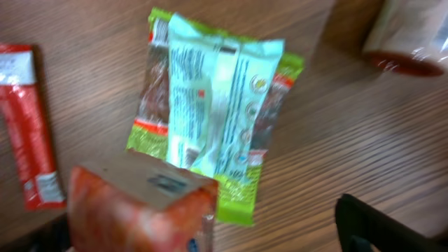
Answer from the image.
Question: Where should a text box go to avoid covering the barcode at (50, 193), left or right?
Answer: right

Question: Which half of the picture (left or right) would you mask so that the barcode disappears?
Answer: left

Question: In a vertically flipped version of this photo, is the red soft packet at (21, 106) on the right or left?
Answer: left

